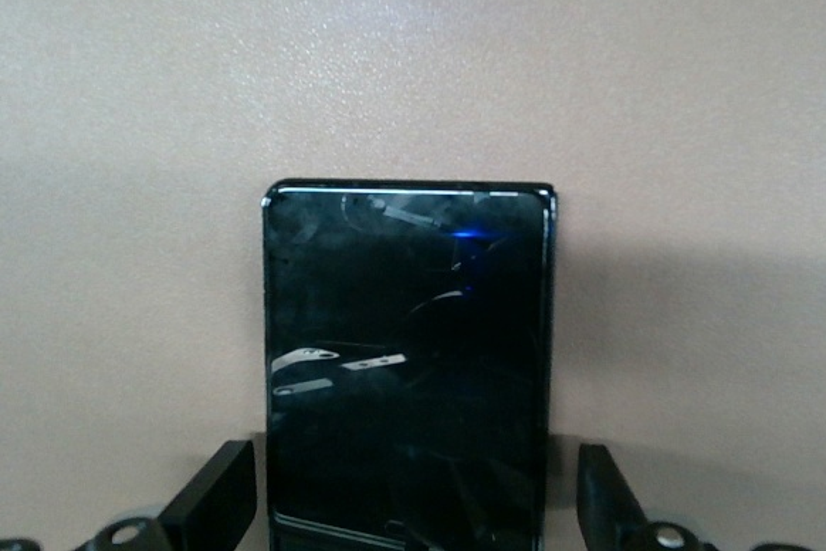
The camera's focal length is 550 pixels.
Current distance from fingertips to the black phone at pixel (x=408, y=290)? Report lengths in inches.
2.3
